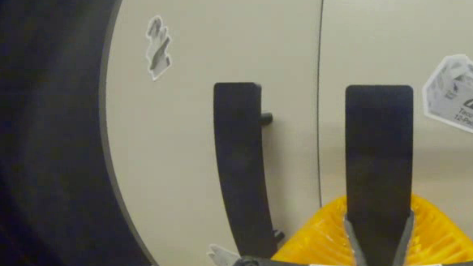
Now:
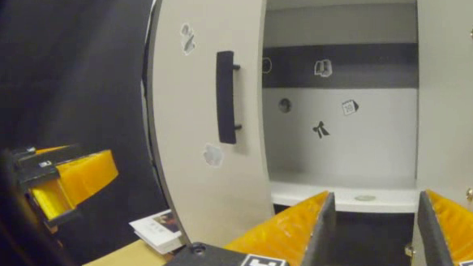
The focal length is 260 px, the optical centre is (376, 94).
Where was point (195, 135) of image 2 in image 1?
[186, 228]
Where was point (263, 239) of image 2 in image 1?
on the gripper
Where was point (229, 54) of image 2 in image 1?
[245, 94]
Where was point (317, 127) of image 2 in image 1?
hidden
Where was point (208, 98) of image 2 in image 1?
[201, 174]
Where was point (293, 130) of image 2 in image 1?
hidden
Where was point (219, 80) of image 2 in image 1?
[222, 159]
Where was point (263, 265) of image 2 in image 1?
on the gripper
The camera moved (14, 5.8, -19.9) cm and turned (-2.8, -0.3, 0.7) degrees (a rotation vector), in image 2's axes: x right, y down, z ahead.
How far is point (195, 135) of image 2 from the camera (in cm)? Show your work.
Same point in image 1: (186, 228)
Lens distortion: too large to triangulate
Estimated depth ≈ 37.6 cm
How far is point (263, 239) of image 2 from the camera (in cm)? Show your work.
Same point in image 1: it moves with the camera, so can't triangulate
Estimated depth ≈ 8.8 cm
